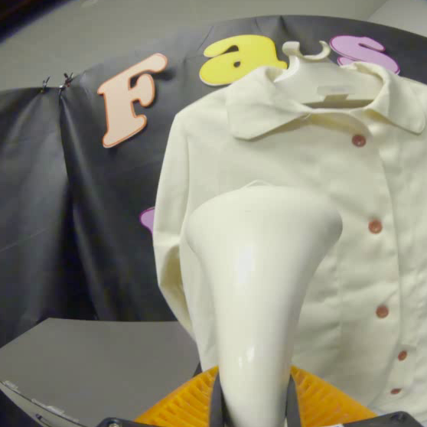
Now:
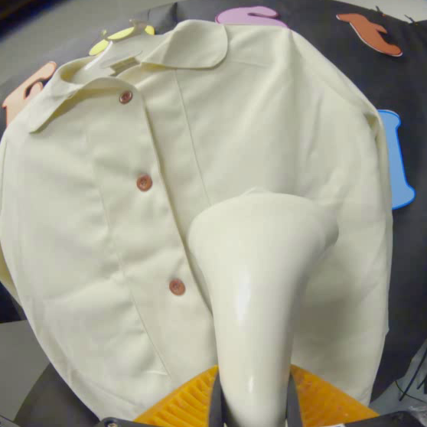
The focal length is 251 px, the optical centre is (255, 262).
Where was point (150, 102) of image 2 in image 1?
[382, 153]
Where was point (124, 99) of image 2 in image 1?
[357, 142]
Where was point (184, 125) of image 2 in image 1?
[404, 182]
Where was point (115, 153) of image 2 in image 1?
[352, 193]
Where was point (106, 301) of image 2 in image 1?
[315, 319]
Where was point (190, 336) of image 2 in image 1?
[378, 349]
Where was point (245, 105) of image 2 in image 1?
out of view
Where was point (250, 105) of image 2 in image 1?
out of view
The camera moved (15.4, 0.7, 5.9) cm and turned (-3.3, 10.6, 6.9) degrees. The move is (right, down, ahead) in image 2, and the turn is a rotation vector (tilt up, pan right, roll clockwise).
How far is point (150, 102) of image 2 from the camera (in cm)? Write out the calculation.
Same point in image 1: (382, 153)
Lens distortion: too large to triangulate
Depth by eye ≈ 15.3 cm
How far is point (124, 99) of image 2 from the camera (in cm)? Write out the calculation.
Same point in image 1: (357, 142)
Lens distortion: too large to triangulate
Depth by eye ≈ 14.7 cm
